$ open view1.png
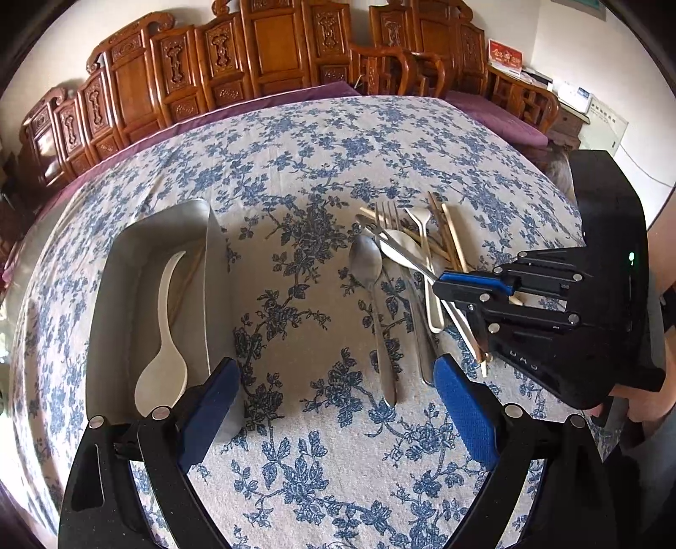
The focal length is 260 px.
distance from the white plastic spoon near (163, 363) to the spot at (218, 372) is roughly 4.3 inches
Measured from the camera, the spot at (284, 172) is 12.5 inches away.
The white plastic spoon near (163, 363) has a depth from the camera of 6.3 inches.
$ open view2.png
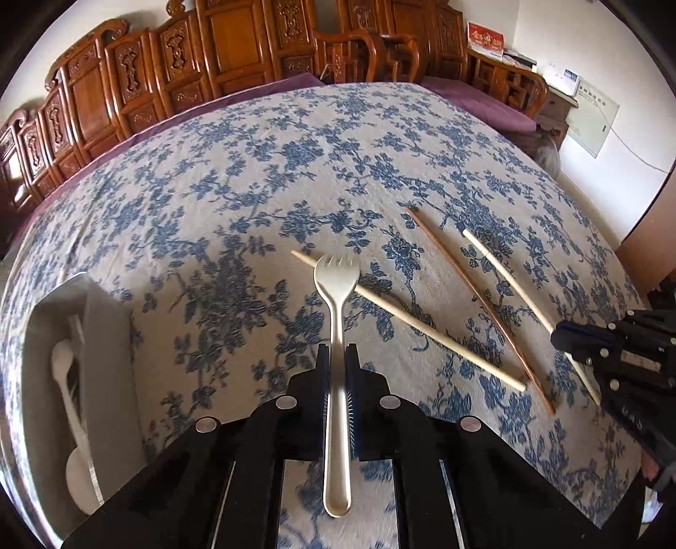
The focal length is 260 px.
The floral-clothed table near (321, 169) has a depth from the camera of 9.8 inches.
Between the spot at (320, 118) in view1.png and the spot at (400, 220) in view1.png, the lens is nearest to the spot at (400, 220) in view1.png.
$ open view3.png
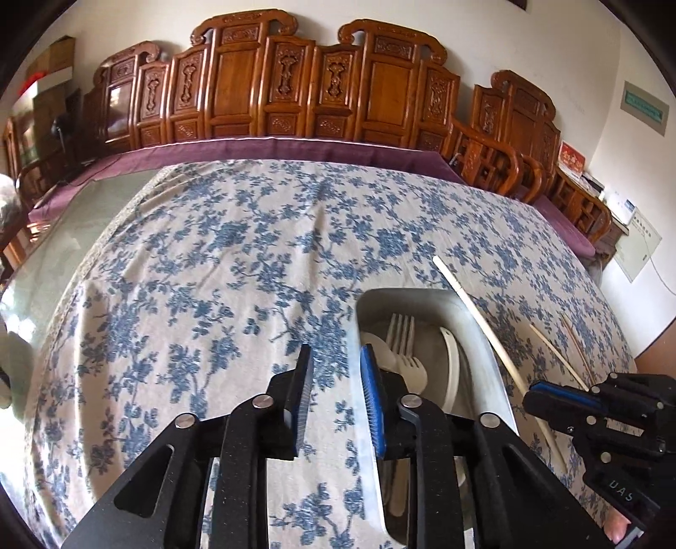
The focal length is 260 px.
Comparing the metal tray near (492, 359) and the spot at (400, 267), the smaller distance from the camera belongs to the metal tray near (492, 359).
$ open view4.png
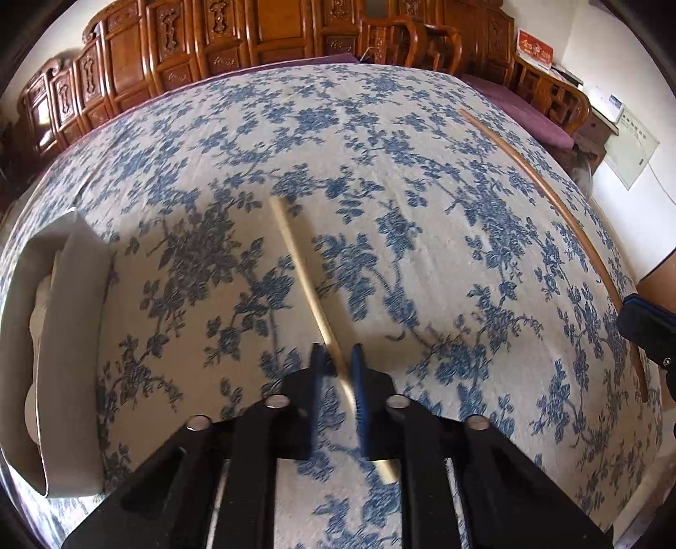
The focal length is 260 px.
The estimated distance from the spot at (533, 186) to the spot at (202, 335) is 13.2 inches.
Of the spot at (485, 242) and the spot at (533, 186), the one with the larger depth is the spot at (533, 186).
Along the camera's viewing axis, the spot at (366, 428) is 2.8 inches out.
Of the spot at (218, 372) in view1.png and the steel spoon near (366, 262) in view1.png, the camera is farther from the steel spoon near (366, 262) in view1.png.
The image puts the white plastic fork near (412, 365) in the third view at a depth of 8.4 inches.
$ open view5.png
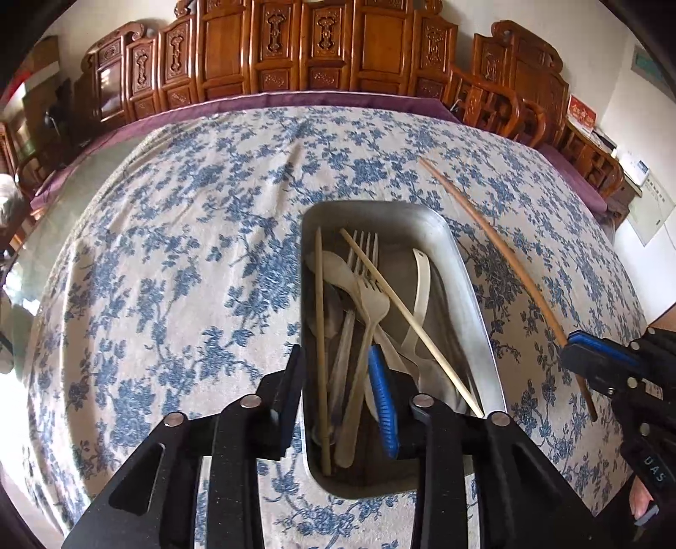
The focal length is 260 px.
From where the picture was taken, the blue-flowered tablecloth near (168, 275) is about 8.7 inches away.
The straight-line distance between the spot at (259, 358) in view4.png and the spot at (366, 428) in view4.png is 3.0 inches.
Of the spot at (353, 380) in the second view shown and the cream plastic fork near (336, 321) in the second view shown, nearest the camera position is the spot at (353, 380) in the second view shown.
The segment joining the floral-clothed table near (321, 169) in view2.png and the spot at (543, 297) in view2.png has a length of 9.6 inches.
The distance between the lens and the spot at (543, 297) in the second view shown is 6.7 inches.
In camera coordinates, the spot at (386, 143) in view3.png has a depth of 42.0 inches.
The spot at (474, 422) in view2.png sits 2.5 inches from the camera.
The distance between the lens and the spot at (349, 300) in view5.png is 7.9 inches.
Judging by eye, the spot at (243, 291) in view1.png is 8.6 inches from the camera.
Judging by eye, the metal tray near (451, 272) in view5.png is 7.8 inches from the camera.
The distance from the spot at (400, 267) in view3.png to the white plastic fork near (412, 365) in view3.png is 6.0 inches.
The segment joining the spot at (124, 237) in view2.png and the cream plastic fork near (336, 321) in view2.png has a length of 10.2 inches.
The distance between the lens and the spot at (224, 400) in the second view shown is 5.4 inches.
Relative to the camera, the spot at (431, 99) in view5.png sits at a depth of 35.1 inches.
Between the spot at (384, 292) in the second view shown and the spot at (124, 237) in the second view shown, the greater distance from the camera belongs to the spot at (124, 237) in the second view shown.
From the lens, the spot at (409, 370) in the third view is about 8.2 inches away.
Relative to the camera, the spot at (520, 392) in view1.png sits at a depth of 6.4 inches.
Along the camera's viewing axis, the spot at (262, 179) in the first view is 12.3 inches out.
